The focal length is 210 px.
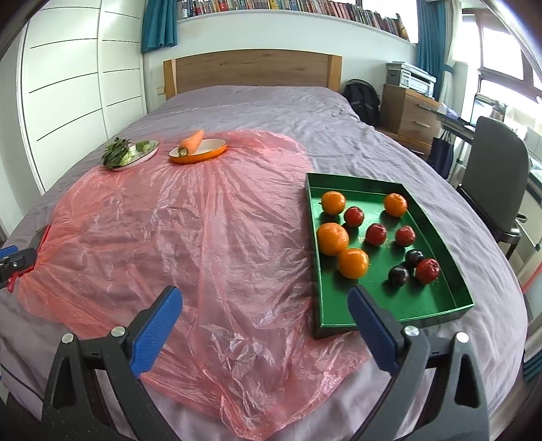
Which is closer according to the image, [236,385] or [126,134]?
[236,385]

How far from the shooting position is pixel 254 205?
13.03 inches

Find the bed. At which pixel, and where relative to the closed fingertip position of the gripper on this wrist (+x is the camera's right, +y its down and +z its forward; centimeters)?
(254, 105), offset (-6.7, -75.7, 95.9)

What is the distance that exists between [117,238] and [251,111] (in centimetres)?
94.2

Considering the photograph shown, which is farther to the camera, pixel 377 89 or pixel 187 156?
pixel 377 89

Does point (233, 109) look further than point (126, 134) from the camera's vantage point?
Yes

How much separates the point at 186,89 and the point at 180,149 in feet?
4.873

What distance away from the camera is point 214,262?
0.249 metres

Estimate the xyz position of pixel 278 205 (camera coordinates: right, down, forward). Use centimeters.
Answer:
(2.1, -3.5, 33.9)

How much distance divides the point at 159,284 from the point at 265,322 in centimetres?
13.6

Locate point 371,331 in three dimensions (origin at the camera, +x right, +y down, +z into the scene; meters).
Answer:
(0.047, 0.046, 0.075)

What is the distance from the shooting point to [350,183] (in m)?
0.386

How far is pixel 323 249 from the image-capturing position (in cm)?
25.1

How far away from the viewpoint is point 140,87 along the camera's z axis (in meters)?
1.383

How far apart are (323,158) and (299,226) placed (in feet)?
0.967

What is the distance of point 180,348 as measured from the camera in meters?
0.163

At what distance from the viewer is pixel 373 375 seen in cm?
13.7

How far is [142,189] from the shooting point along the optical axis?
395mm
